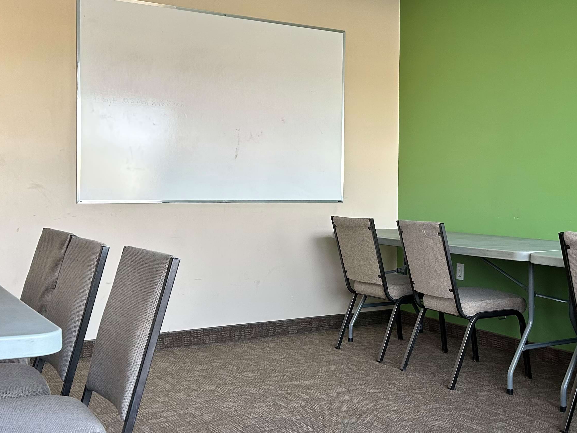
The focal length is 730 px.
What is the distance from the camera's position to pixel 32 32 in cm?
422

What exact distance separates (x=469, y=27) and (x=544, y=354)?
7.12ft

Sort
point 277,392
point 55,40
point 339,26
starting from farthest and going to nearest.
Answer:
point 339,26 → point 55,40 → point 277,392

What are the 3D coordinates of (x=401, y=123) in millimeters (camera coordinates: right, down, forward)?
(847, -697, 5409)

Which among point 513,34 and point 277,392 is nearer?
point 277,392

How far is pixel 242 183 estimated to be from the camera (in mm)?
4854

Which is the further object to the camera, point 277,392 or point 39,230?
point 39,230

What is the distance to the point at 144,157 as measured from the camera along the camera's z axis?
4545 mm

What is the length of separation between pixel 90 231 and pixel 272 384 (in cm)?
150

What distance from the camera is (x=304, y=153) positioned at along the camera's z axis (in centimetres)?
503

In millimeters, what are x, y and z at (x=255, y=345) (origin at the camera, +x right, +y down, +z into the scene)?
(-208, 825, 4726)

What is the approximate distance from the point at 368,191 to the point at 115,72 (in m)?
1.95

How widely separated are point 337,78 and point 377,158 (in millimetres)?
663

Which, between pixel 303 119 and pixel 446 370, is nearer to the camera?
pixel 446 370

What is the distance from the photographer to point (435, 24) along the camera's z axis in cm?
505

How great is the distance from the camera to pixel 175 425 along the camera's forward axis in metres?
3.12

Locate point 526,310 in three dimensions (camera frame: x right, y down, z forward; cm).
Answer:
(135, 53, 401)

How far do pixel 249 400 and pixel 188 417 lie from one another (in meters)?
0.35

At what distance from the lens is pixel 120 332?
1778mm

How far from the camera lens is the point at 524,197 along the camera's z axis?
4294 mm

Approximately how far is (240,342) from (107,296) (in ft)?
2.90

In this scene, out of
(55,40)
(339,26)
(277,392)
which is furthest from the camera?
(339,26)

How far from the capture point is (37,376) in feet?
7.17
